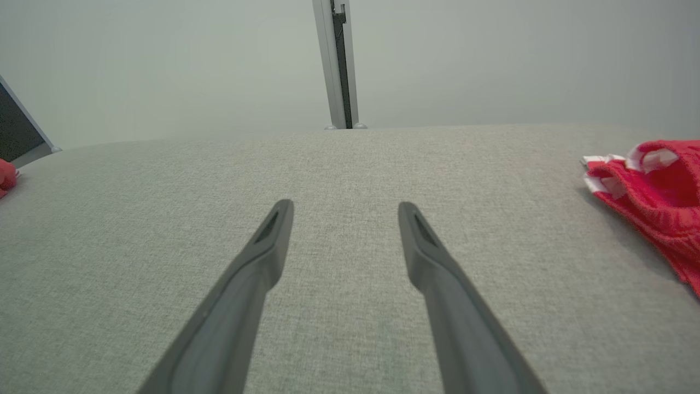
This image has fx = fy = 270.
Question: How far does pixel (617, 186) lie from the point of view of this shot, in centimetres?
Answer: approximately 20.0 centimetres

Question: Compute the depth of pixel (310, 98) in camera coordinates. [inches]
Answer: approximately 26.2 inches

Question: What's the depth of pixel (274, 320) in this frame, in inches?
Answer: approximately 6.4 inches

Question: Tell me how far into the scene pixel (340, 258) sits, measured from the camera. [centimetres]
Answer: approximately 19.2 centimetres

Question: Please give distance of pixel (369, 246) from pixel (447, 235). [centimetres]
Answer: approximately 5.8 centimetres

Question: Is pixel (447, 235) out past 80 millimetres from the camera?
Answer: yes

